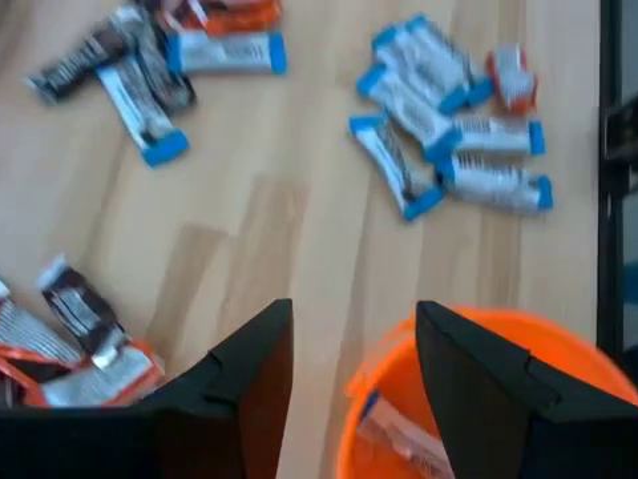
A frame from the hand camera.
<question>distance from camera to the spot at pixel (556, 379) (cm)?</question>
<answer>6.6 cm</answer>
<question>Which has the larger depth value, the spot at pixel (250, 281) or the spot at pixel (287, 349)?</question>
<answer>the spot at pixel (250, 281)</answer>
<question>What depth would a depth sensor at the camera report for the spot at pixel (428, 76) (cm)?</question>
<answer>34.8 cm</answer>
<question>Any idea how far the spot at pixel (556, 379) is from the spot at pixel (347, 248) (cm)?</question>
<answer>25.4 cm</answer>
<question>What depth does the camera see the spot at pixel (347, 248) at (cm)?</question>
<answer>32.0 cm</answer>
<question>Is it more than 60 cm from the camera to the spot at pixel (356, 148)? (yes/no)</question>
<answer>no</answer>
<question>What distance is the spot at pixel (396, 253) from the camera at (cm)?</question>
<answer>32.2 cm</answer>
